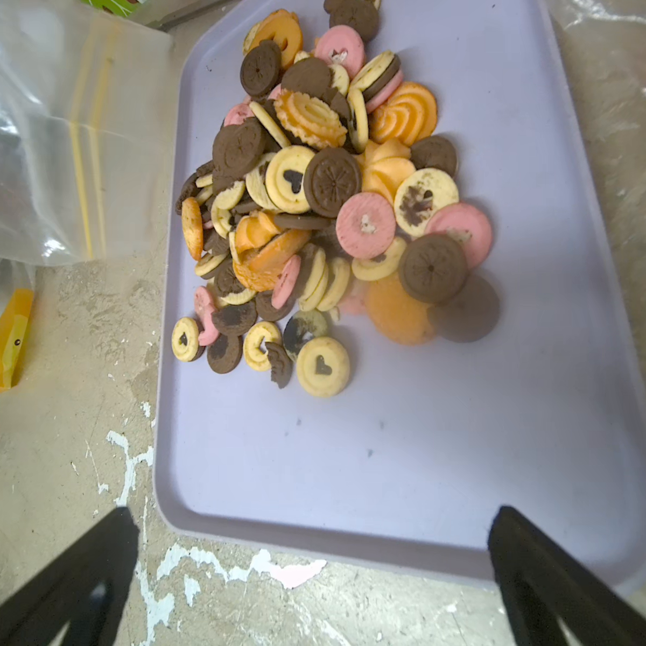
[request] Distance, please: fingertips to the cookies. Tell me briefly.
[reply] Straight-line range from the fingertips to the cookies: 0.140m.
[request] Distance, please: fingertips to the lavender tray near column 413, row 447. Tell me briefly.
[reply] Straight-line range from the fingertips to the lavender tray: 0.091m.
